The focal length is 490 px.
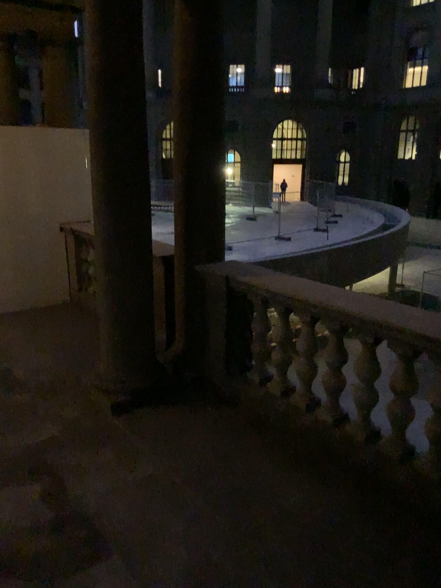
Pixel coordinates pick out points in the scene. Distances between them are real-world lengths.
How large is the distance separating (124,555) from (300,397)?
142 cm

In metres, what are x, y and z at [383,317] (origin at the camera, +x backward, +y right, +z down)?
(-2.48, 0.84, 0.15)

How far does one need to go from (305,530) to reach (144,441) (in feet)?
3.94

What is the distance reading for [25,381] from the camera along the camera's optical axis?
13.1ft

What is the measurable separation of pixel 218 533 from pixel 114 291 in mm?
1734

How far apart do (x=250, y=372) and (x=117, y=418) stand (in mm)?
996

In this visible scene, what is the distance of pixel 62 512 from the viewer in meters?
2.51

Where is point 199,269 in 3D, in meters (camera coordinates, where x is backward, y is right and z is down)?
(-3.78, -0.15, -0.15)

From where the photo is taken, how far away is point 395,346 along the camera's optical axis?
2.51m

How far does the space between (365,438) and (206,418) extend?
3.70ft

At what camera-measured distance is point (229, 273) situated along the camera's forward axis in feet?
11.3

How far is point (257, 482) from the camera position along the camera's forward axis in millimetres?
2764

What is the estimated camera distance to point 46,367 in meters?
4.21

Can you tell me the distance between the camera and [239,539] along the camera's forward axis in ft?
7.70

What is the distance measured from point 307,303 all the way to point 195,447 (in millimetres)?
1159

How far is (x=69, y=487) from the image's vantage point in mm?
2707

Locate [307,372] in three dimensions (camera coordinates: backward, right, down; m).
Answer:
(-3.08, 0.56, 0.53)

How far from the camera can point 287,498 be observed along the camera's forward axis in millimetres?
2631
